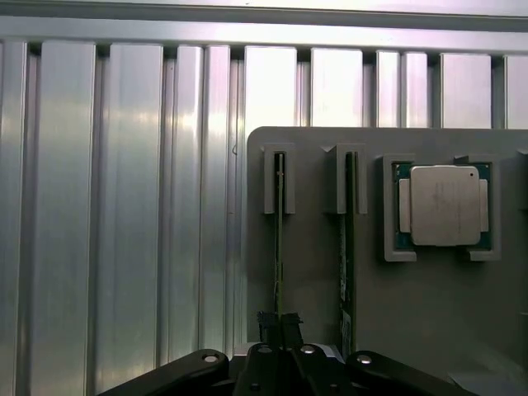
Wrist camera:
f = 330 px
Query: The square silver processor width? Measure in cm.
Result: 4.8 cm
